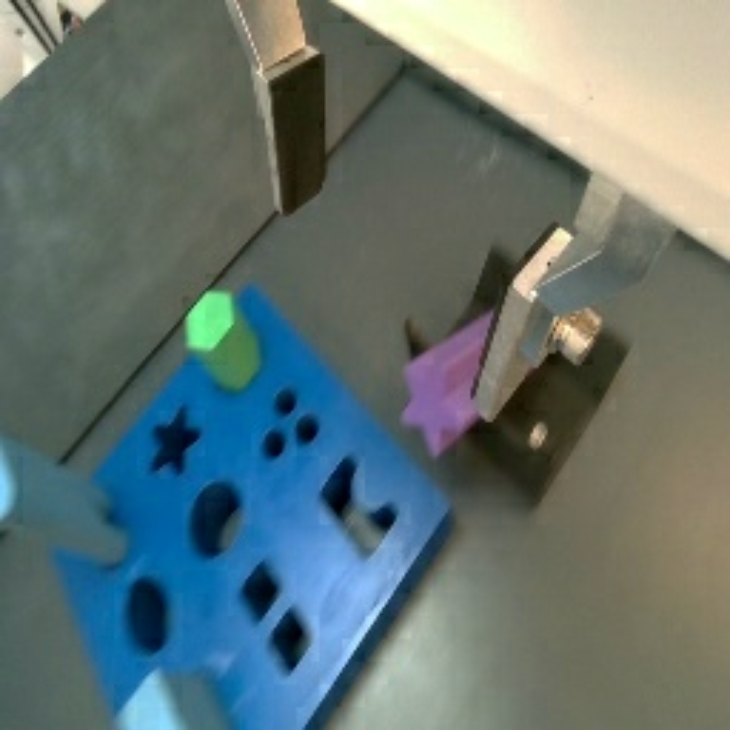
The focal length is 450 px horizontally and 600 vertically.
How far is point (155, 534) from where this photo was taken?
33.3 centimetres

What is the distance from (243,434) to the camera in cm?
34.7

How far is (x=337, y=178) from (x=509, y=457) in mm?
302

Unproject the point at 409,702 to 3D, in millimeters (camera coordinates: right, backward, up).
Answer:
(36, -301, -171)

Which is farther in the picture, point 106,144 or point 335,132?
point 335,132

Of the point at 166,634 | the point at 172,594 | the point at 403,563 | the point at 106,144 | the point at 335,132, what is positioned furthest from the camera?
the point at 335,132

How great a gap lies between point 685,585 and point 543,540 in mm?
88

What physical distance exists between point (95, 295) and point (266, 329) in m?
0.189

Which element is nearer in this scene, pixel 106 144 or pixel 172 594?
pixel 172 594

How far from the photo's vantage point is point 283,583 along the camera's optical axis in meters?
0.299

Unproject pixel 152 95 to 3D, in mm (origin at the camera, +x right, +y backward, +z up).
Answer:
(-198, -431, 199)

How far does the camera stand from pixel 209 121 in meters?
0.452

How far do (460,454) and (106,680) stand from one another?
28.0cm

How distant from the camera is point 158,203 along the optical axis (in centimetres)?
44.4

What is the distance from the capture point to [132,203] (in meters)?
0.435

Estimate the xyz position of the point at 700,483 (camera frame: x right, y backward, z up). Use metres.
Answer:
(0.240, -0.308, -0.060)

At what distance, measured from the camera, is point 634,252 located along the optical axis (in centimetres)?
8.4

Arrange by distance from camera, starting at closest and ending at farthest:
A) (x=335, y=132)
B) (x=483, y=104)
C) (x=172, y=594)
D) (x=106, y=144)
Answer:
(x=172, y=594) → (x=106, y=144) → (x=483, y=104) → (x=335, y=132)

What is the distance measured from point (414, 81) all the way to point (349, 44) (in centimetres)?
8.3

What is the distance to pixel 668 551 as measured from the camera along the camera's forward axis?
298 mm

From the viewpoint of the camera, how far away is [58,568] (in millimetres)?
341

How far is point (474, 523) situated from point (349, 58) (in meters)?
0.397

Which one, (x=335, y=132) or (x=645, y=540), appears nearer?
(x=645, y=540)
